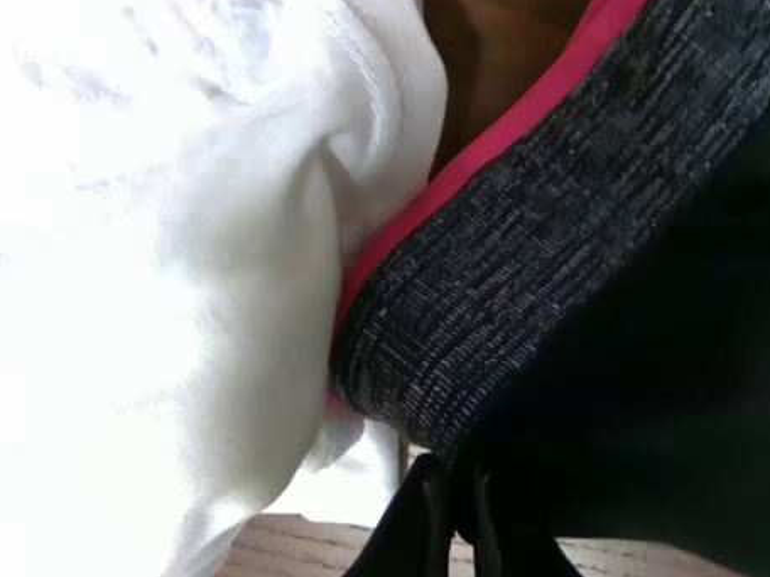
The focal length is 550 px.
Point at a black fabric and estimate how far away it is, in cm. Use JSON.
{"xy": [546, 225], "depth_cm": 12.8}
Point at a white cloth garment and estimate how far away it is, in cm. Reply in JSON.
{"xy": [178, 129], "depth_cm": 9.7}
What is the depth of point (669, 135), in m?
0.133
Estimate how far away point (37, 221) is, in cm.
9.0
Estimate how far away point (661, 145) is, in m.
0.133
